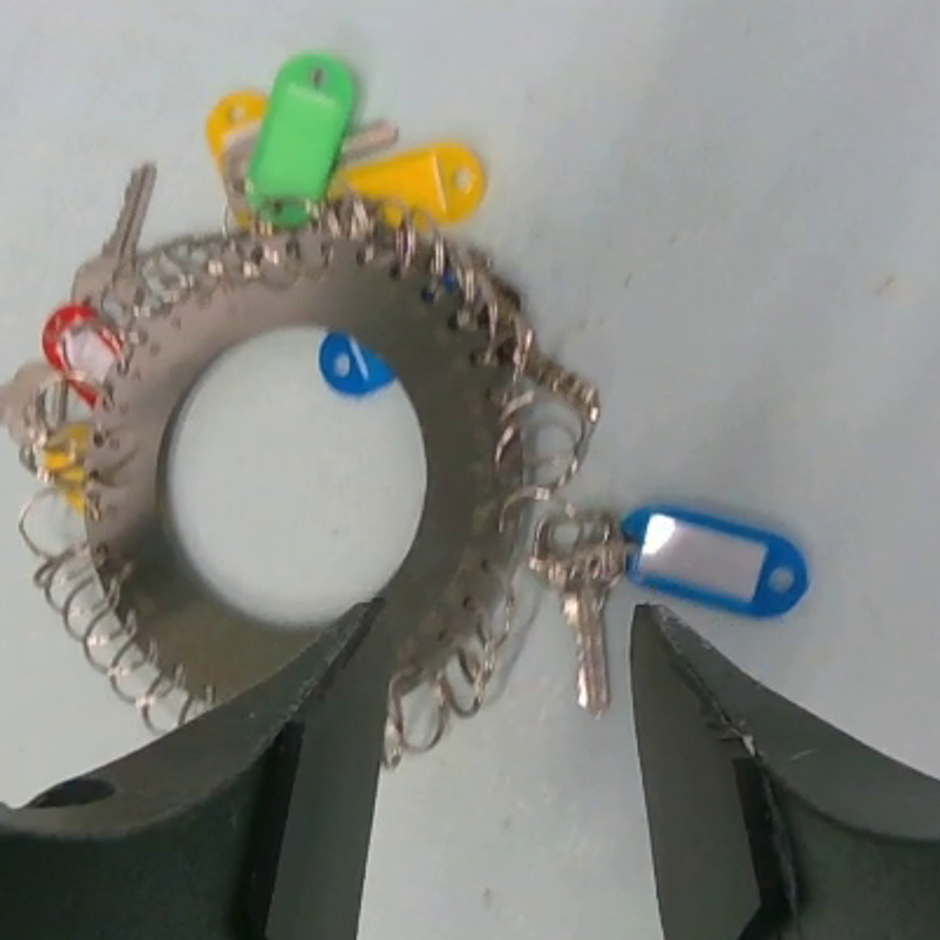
If image x increased to the left instead, would the x of the blue tag at column 702, row 559 minus the x of the key at column 97, row 277 be positive or negative?
Answer: negative
If a strip of tape covers one side edge of the picture far enough to hide the key at column 97, row 277 but not the blue tag at column 702, row 559, which edge is it on: right or left?
Answer: left
